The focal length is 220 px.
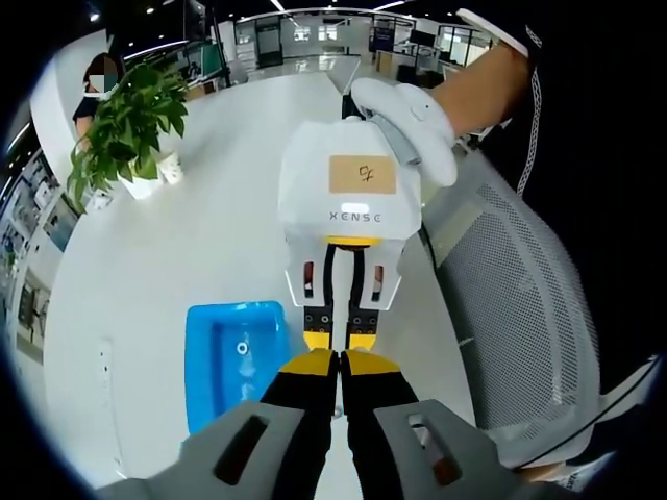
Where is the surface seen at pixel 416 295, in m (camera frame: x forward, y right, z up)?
(0.283, 0.107, -0.060)

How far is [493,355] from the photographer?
21.3cm

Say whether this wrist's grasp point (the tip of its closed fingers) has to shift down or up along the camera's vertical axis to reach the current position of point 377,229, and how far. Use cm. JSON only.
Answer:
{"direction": "up", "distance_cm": 6.7}

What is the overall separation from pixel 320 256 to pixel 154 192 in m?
0.574

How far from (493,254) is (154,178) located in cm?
65.7

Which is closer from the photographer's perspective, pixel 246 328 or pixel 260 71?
pixel 246 328

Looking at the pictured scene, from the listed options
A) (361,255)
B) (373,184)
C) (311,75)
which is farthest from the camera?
(311,75)

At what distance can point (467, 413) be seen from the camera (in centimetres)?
18.5

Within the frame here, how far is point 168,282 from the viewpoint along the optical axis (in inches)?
11.21

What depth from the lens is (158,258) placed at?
309 mm

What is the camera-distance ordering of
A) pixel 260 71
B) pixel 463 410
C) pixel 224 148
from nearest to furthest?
pixel 463 410 → pixel 224 148 → pixel 260 71

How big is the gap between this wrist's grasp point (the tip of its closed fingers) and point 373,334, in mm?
52

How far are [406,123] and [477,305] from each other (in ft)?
0.937

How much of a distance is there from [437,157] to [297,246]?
106 mm

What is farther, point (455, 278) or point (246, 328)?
point (455, 278)

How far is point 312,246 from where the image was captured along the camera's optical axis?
0.492 ft

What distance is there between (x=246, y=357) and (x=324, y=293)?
161mm

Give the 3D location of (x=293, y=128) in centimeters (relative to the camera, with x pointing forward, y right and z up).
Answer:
(56.0, -12.9, 35.6)

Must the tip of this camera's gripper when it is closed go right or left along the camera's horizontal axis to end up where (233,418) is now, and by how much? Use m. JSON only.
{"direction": "left", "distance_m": 0.034}

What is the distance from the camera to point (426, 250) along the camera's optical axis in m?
0.350

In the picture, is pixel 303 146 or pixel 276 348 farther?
pixel 276 348

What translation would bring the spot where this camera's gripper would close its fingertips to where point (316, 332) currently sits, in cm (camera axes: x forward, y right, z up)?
(4.6, -2.0, -0.5)

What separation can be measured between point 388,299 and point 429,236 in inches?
9.50

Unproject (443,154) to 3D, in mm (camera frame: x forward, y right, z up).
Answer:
(76, 43, 39)

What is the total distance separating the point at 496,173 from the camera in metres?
0.229

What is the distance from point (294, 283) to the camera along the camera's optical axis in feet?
0.516

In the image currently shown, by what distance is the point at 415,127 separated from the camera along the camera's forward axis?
73 millimetres
